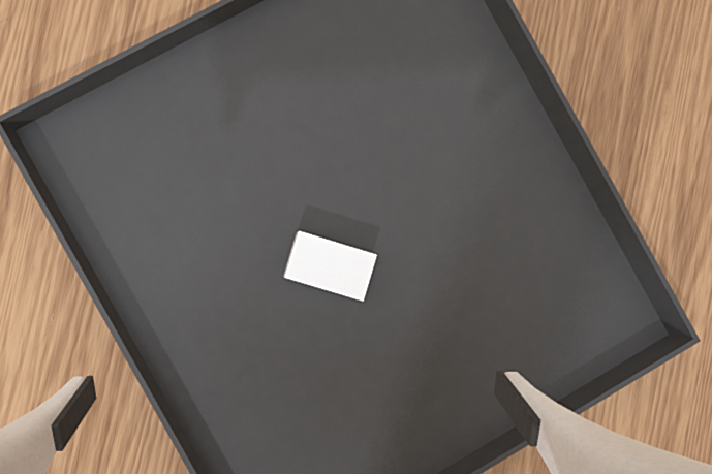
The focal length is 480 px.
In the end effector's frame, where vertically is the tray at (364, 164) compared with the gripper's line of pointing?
Up by 0.036 metres.

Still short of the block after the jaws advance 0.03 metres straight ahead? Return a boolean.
True

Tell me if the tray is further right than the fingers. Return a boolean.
True

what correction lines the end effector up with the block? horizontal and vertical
Right by 0.014 metres and up by 0.001 metres.

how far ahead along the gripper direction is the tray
0.100 metres.

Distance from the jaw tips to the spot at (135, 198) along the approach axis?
0.091 metres.

